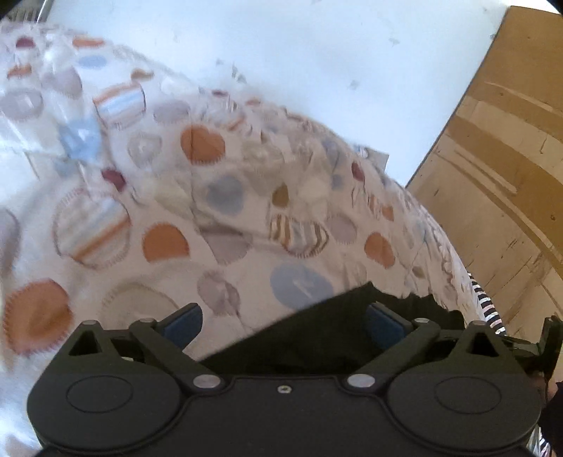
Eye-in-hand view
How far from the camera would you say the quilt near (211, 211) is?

29.8 centimeters

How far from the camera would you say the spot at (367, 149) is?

108.3 centimeters

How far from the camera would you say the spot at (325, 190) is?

42.4 centimeters

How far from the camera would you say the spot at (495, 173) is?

90.5 centimeters

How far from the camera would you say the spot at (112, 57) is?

26.9 centimeters

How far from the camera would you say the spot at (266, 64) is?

98.1 centimeters

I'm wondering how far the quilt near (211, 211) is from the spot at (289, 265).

11.0 centimeters

